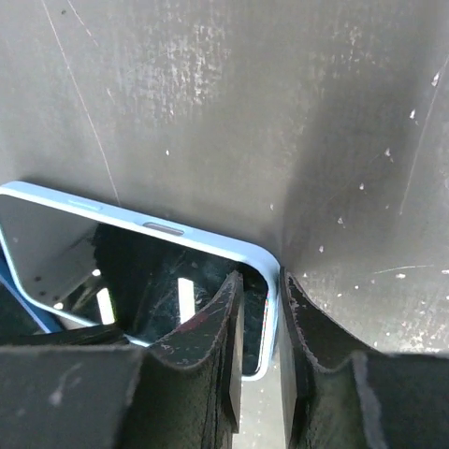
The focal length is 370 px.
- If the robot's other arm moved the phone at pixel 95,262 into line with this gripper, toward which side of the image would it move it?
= right
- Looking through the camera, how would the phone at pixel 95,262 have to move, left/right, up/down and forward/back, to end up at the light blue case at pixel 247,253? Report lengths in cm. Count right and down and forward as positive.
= [7.6, -0.7, -3.1]
